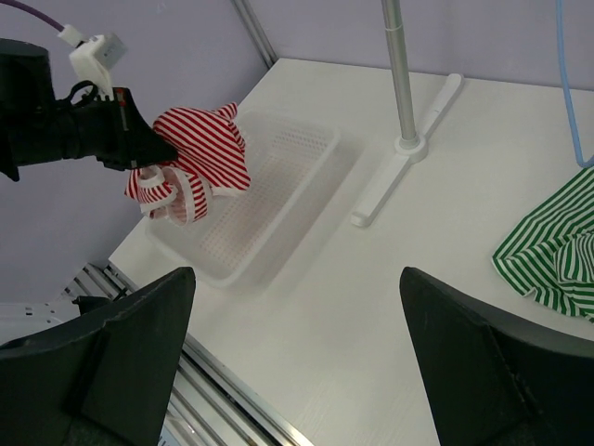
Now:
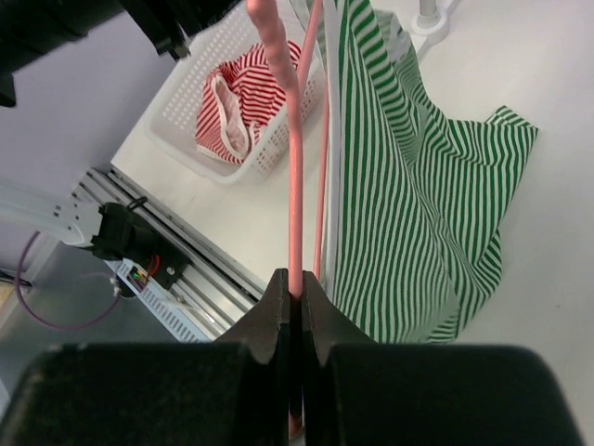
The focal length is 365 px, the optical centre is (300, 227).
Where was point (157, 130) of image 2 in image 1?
[156, 231]
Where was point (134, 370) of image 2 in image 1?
on the gripper
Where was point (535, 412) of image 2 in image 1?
on the gripper
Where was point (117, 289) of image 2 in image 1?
hidden
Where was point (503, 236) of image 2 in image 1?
hidden
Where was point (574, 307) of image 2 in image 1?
hidden
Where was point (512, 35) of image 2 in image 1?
[484, 158]
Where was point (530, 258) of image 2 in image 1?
hidden
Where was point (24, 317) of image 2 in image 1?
out of view
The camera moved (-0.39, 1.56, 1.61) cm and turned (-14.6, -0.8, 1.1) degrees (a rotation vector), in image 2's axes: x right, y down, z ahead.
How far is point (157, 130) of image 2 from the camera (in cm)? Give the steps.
Match in image 1: (156, 231)
Lens distortion: small
Corrected for the turn = (156, 231) rotated by (14.6, 0.8, -1.1) degrees = (157, 139)
Disparity in y = 139 − 130 = 9 px, too small to triangulate
Depth by eye ≈ 65.4 cm
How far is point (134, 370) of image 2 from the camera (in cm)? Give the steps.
Match in image 1: it moves with the camera, so can't triangulate
Depth by eye ≈ 3.2 cm
